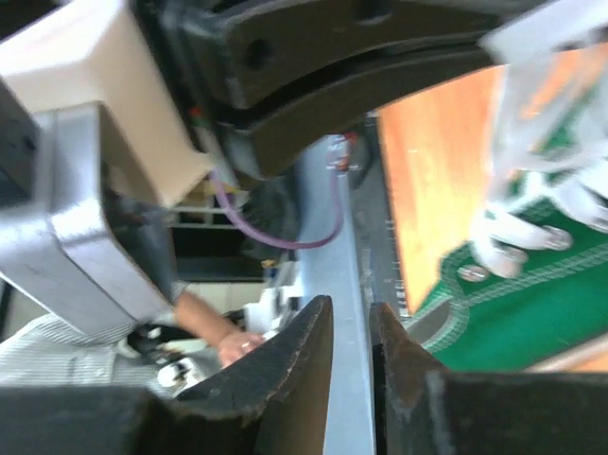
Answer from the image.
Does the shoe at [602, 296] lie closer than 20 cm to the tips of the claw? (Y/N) Y.
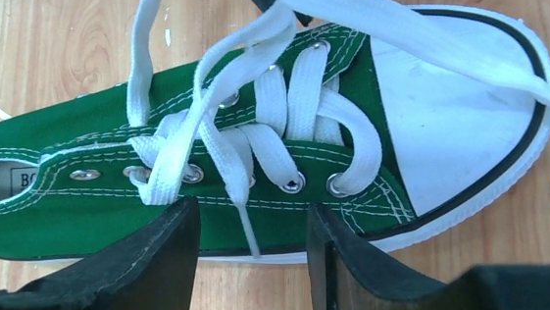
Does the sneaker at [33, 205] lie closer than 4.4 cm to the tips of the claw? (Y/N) N.
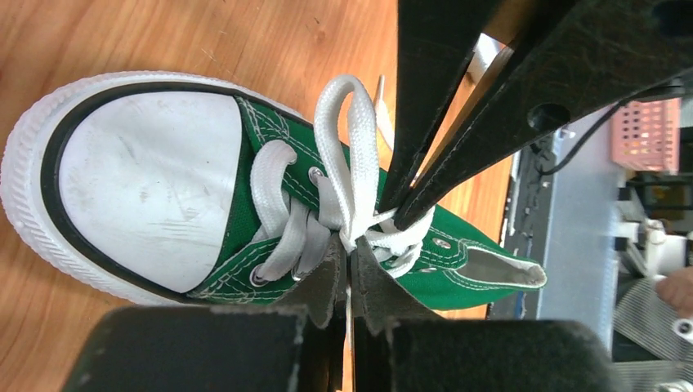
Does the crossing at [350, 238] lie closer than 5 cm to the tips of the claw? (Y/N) Y.
